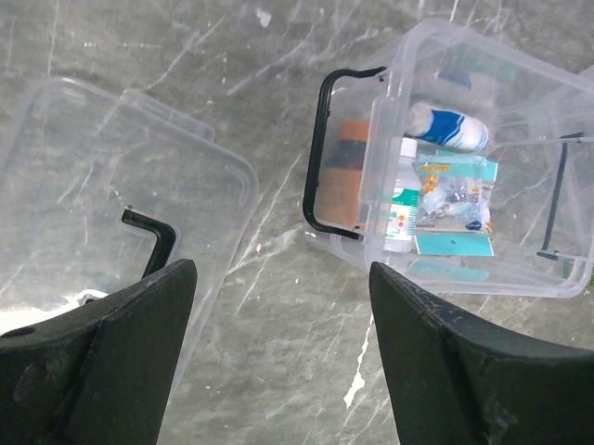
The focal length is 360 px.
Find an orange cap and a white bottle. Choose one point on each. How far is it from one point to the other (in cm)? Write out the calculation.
Orange cap: at (354, 130), depth ≈ 33.2 cm
White bottle: at (406, 187), depth ≈ 30.9 cm
Offset across the image ≈ 6.9 cm
Depth offset = 33.2 − 30.9 = 2.3 cm
Distance = √(offset across the image² + depth offset²) = √(6.9² + 2.3²) = 7.3 cm
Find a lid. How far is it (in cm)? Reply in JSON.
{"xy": [87, 155], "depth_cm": 26.0}
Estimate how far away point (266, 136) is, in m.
0.306
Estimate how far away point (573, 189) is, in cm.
32.0
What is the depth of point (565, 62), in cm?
42.4
